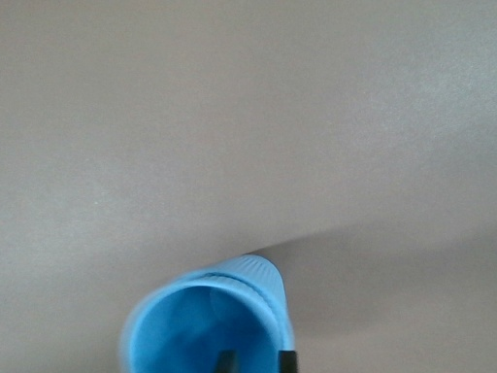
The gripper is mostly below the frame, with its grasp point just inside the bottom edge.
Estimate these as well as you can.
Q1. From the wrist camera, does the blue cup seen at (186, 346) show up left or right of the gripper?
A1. left

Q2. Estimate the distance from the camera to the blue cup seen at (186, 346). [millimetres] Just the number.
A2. 221

